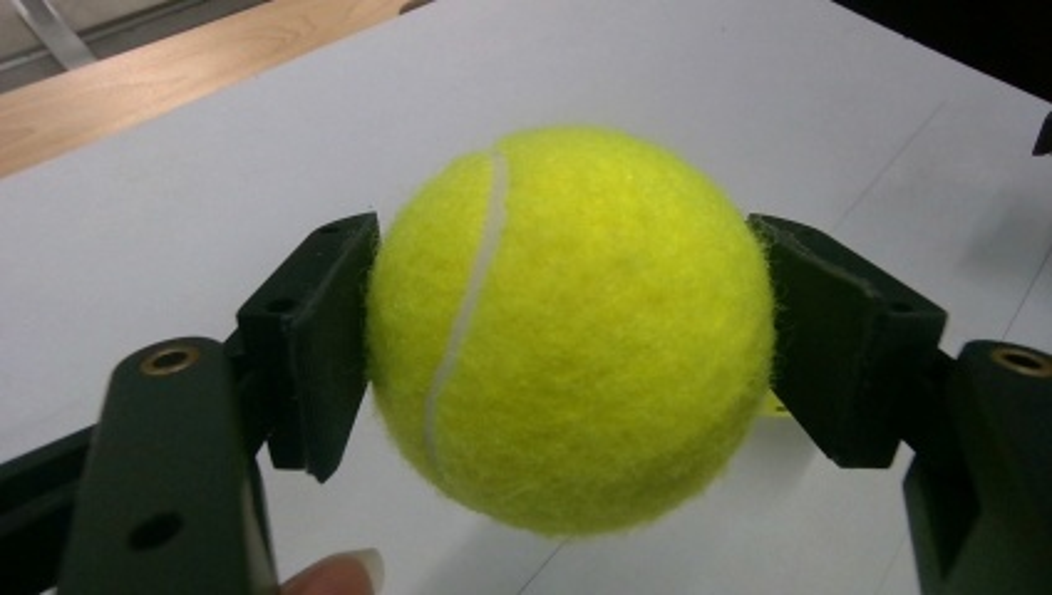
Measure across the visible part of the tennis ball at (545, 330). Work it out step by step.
Physical size ≈ 6.6 cm
Edge pixels: (368, 330), (772, 330)
Size in pixels = 772 - 368 = 404 px
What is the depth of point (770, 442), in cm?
22.0
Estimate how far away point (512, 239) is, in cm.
7.7
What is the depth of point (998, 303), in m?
0.276
